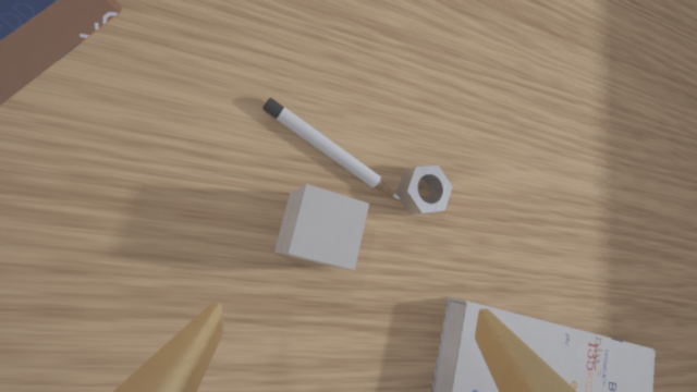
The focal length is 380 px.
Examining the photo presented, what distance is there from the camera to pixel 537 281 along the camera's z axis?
12.33 inches

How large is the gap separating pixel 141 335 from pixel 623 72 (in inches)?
18.69

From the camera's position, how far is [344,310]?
0.249m

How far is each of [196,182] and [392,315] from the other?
6.05 inches

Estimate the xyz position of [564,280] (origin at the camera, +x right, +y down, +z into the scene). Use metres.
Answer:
(0.183, 0.072, 0.324)

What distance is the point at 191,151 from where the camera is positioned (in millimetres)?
226

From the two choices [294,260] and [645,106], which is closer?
[294,260]

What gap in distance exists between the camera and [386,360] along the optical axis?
0.840 ft

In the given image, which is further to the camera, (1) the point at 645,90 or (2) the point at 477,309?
(1) the point at 645,90

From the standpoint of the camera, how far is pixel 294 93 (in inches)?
10.00

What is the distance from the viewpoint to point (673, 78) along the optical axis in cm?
41.9

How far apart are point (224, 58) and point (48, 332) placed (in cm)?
17.7

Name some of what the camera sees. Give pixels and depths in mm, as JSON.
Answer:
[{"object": "nut", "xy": [433, 184], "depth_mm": 277}, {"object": "cube", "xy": [322, 227], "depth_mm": 210}, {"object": "card", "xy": [44, 35], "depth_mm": 204}, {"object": "pen", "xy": [326, 146], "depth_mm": 248}]

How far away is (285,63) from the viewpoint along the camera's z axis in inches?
10.00

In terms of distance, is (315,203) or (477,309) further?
(477,309)

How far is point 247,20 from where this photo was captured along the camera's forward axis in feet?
0.813

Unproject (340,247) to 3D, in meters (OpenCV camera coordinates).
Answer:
(-0.005, 0.029, 0.212)

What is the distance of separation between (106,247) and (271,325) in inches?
3.97
